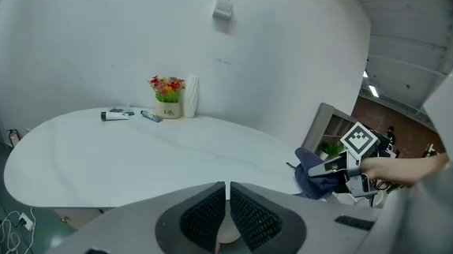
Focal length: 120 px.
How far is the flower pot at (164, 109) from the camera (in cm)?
55.7
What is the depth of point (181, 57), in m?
0.538
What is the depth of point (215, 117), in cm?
72.3
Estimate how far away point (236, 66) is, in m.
0.628
